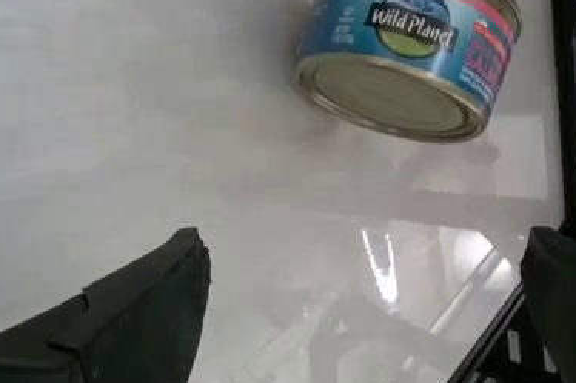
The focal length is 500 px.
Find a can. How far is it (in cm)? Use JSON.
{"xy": [411, 31], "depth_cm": 17.4}
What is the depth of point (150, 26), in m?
0.172
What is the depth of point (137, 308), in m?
0.072
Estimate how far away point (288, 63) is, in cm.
22.3
